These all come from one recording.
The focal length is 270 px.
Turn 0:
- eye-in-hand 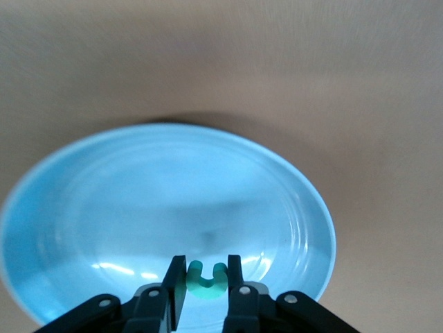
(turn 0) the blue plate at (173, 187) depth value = 6.2 inches
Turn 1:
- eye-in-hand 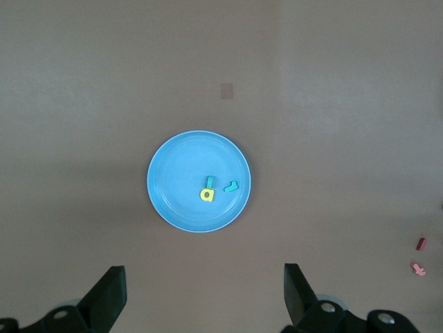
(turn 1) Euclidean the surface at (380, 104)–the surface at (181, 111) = 15.3 inches
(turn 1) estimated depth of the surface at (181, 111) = 20.2 inches
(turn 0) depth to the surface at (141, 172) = 5.9 inches
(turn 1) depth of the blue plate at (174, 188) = 20.9 inches
